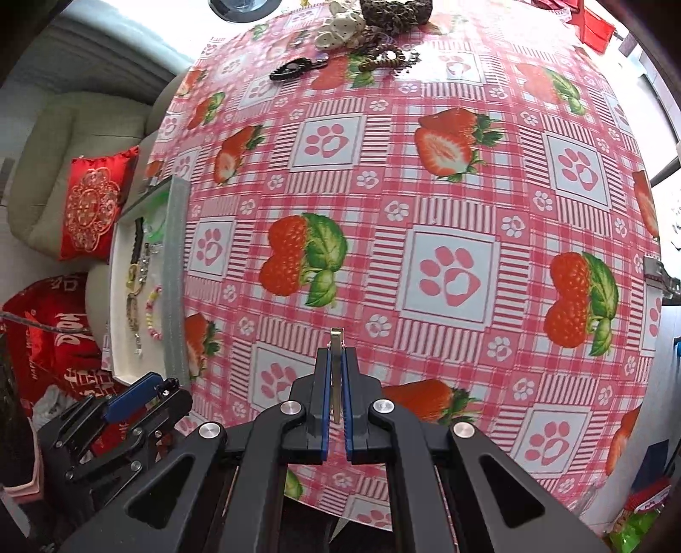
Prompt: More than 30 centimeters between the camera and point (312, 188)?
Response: no

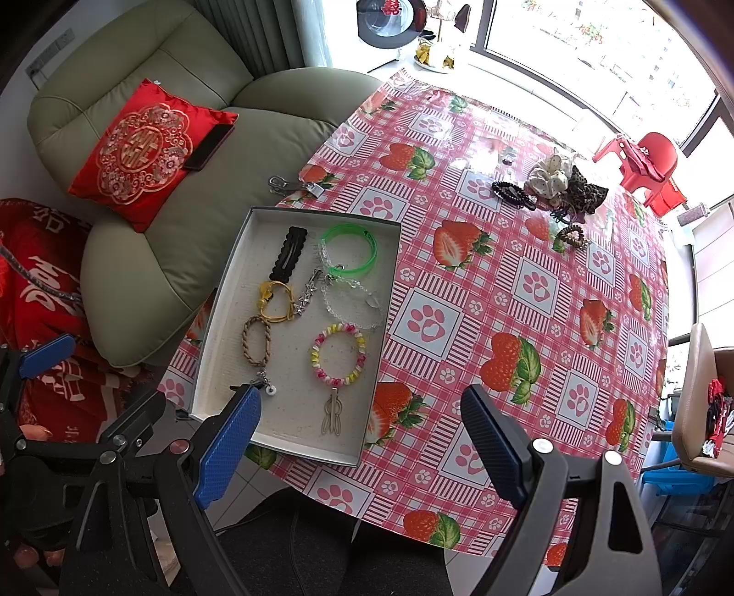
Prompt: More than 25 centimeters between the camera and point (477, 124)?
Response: yes

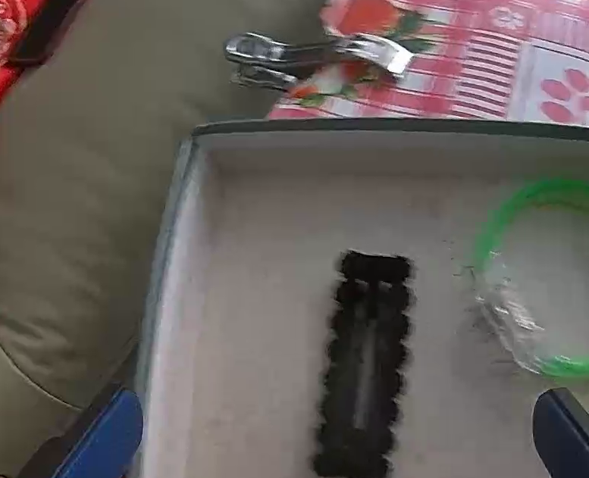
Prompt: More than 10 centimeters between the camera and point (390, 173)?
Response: yes

